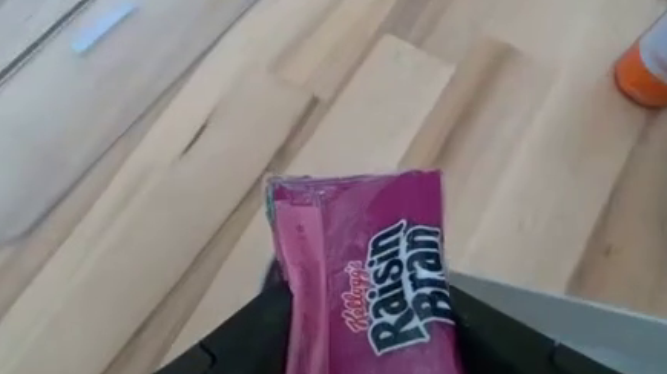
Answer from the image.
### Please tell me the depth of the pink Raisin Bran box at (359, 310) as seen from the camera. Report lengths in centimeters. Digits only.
9.3

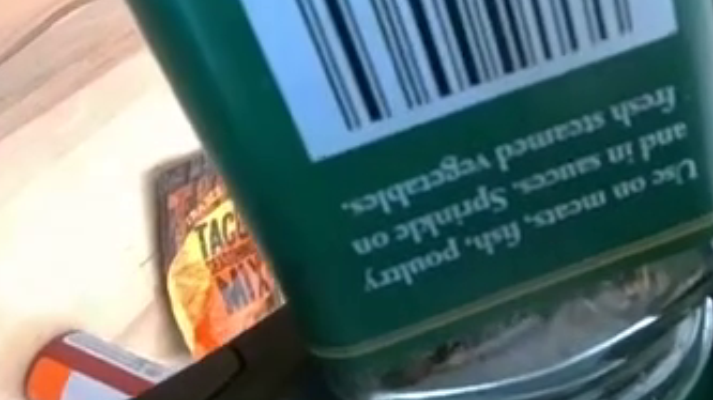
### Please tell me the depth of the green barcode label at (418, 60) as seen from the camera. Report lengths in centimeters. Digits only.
5.8

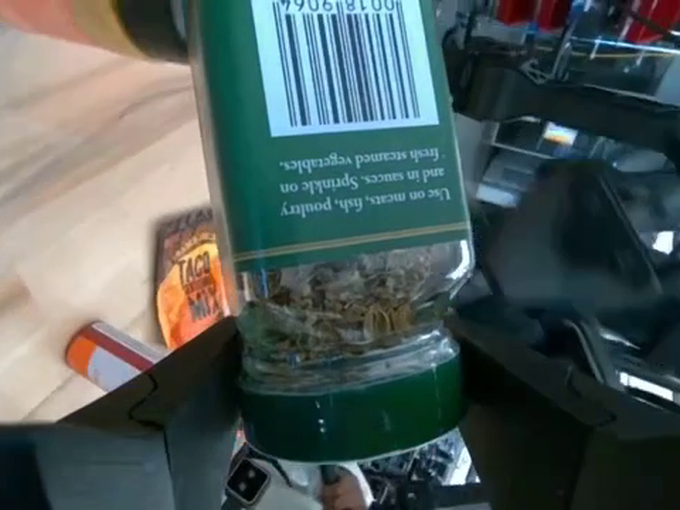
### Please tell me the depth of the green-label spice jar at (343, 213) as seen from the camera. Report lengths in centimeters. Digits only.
7.8

